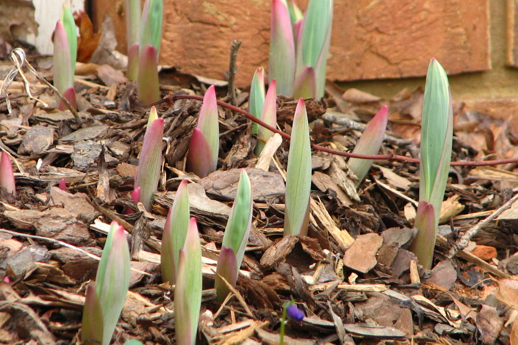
Which is larger in absolute terms, the pink-tipped tulip shoot at pixel (x=433, y=157) or the bare twig at pixel (x=233, y=71)?
Answer: pink-tipped tulip shoot
Estimate depth: the bare twig at pixel (x=233, y=71). In cm, please.
Answer: 43.6
What is the depth value of the pink-tipped tulip shoot at pixel (x=433, y=157) (cm)?
Answer: 37.8
What's the actual width across the bare twig at pixel (x=233, y=71) (cm)?
Answer: 0.4
